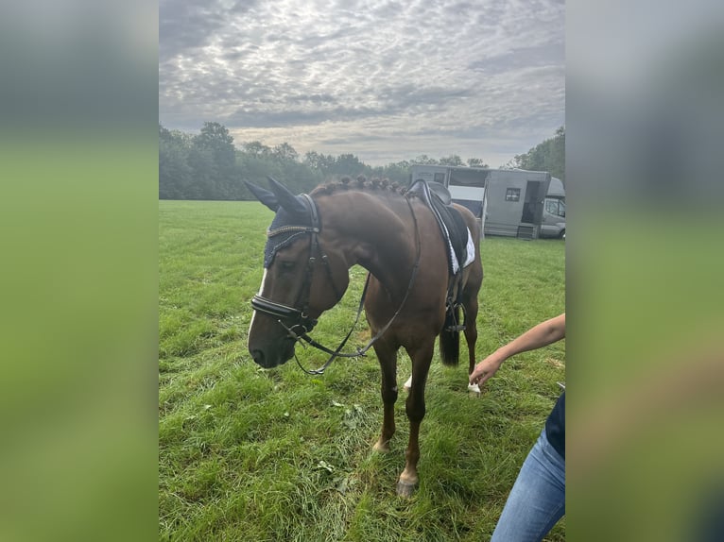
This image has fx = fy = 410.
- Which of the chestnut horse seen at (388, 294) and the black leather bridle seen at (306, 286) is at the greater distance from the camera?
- The chestnut horse
